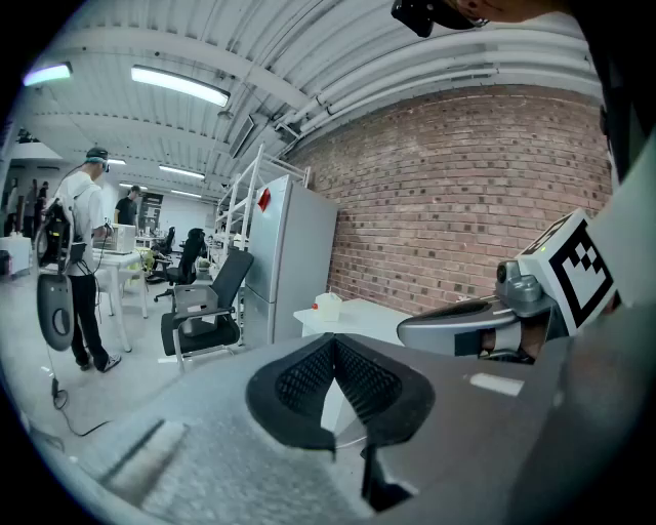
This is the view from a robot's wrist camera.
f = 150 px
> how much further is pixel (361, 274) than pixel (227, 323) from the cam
31.9 cm.
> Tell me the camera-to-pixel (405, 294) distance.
93.4 cm.
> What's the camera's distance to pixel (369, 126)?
117.9 cm.
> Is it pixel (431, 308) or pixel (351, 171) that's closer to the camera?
Pixel (431, 308).
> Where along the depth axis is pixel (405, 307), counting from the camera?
92.7 cm.
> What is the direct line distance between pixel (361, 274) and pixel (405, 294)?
36.4 cm.
